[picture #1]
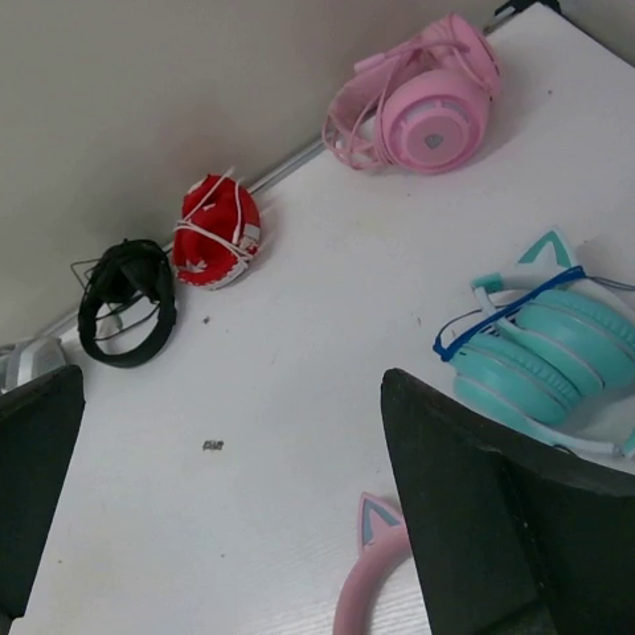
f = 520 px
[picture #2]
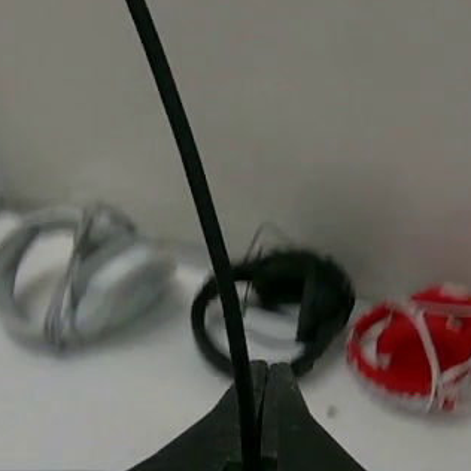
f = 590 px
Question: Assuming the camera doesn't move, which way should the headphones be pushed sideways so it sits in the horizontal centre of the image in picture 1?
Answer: Left.

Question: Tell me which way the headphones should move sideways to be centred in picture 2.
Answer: Right.

